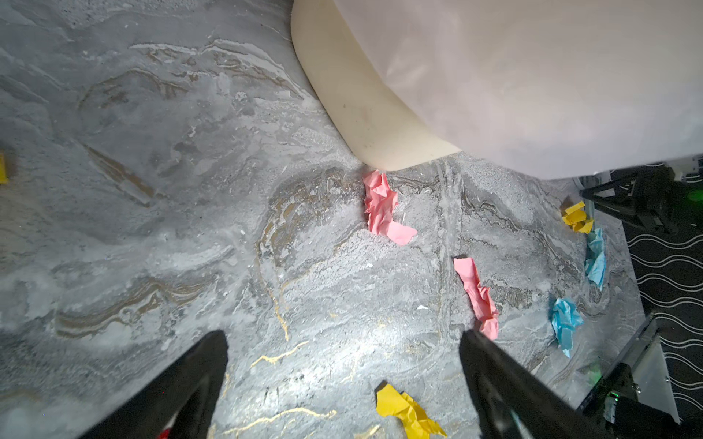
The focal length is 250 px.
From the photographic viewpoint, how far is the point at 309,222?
22.4 centimetres

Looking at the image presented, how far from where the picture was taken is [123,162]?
0.170 meters

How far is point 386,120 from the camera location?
7.14 inches

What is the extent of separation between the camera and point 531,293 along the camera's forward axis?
1.185ft

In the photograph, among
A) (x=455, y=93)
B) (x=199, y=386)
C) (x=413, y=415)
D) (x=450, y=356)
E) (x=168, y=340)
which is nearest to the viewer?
(x=199, y=386)

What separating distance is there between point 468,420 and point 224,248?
31.9cm

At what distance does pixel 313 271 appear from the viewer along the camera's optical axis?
22.0 cm

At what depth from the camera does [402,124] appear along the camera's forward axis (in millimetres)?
173

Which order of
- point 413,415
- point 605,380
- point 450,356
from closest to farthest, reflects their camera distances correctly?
point 413,415
point 450,356
point 605,380

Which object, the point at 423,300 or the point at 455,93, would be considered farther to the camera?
the point at 423,300

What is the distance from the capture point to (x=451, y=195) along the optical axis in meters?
0.310

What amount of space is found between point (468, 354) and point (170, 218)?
0.650ft

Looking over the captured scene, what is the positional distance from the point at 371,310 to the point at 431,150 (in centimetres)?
15.2

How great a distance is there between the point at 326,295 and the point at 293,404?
0.271 feet

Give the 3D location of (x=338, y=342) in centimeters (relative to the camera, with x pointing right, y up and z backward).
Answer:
(-0.7, -11.5, -22.3)

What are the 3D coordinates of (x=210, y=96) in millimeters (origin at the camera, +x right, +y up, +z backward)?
(-110, 84, -200)

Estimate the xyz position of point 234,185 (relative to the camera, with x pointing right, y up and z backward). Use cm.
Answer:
(-9.0, 1.6, -20.0)

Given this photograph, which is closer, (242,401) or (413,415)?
(242,401)

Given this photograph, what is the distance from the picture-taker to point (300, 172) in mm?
226

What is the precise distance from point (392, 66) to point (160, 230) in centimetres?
18.2

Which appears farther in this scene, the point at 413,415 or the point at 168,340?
the point at 413,415

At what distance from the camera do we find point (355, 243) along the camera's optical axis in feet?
0.795

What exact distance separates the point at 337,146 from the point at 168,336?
197 mm
